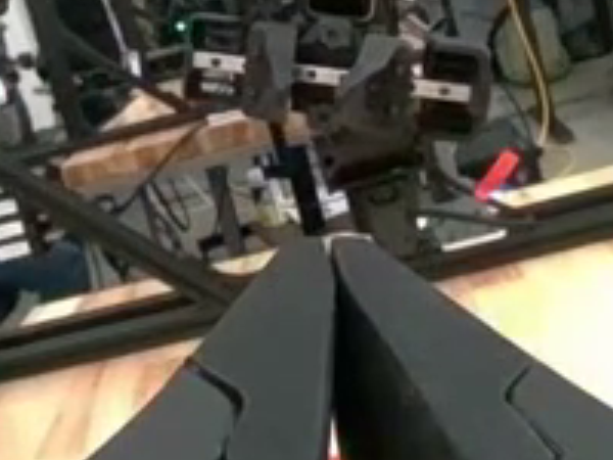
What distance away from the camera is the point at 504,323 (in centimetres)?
66.5

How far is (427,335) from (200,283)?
2.303 feet

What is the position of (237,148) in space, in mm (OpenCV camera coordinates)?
(-118, -139, 1676)

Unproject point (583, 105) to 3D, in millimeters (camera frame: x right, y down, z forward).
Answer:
(1090, -498, 3982)

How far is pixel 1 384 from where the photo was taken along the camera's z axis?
0.787 m

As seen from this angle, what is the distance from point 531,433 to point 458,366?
0.41 inches

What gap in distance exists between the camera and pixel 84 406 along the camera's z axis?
2.321ft

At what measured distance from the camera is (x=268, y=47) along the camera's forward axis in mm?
576

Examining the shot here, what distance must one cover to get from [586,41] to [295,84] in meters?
3.428

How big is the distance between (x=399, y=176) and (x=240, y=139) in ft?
3.134

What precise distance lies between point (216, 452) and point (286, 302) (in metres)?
0.026

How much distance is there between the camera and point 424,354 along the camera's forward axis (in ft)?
0.262

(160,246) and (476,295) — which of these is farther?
(160,246)

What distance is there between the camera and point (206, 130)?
5.545ft

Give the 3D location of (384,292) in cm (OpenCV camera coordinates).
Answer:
(0.7, 0.5, 9.2)

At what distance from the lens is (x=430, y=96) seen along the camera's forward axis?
0.602 metres

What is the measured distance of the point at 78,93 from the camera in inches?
85.00

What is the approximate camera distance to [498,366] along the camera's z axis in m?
0.077

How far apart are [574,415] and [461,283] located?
2.268 feet
